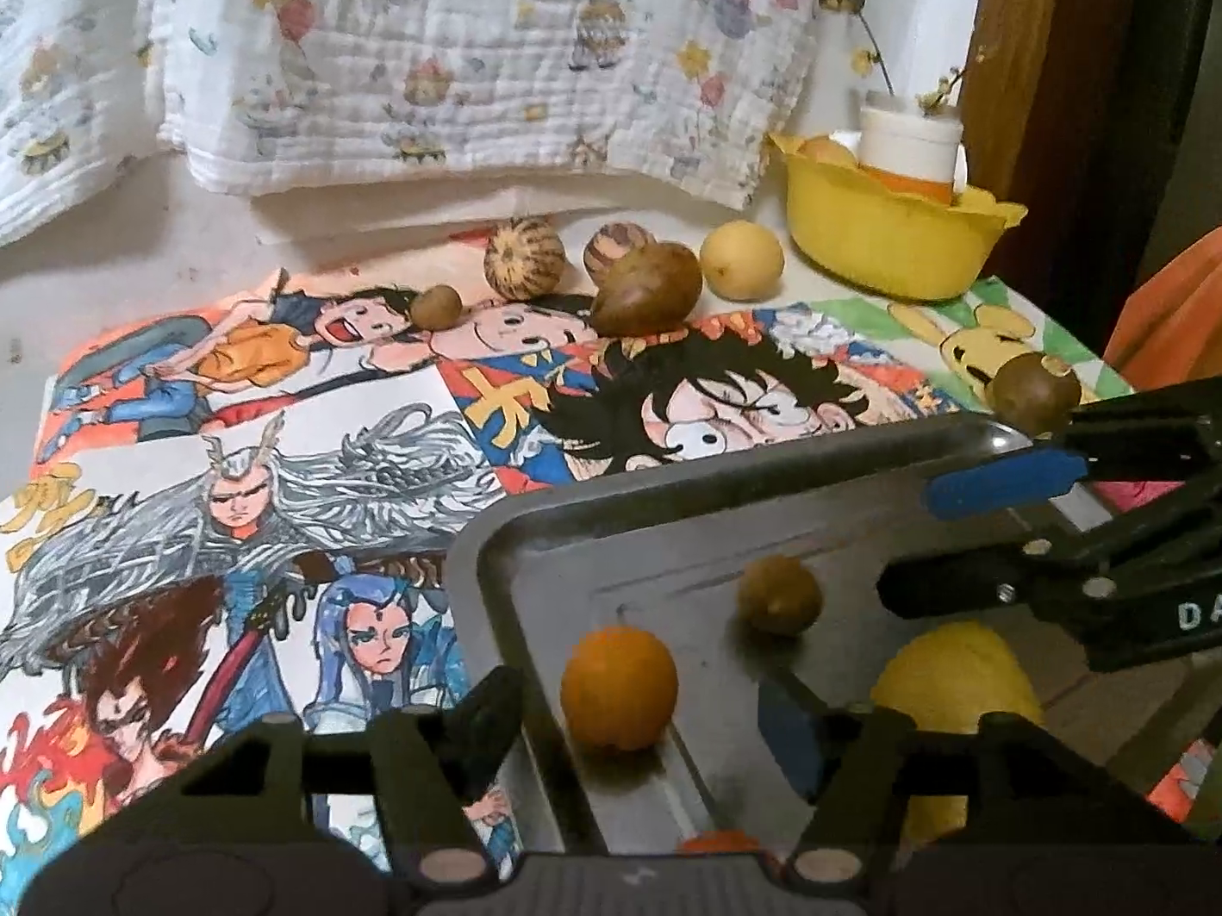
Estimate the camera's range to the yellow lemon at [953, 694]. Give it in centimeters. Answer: 14.3 centimeters.
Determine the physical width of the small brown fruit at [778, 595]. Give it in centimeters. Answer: 2.9 centimeters.
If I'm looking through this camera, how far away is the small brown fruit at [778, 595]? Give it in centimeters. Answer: 20.4 centimeters.
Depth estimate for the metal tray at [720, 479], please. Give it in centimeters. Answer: 25.8 centimeters.
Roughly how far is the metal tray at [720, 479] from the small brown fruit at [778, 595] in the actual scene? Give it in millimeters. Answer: 69 millimeters.
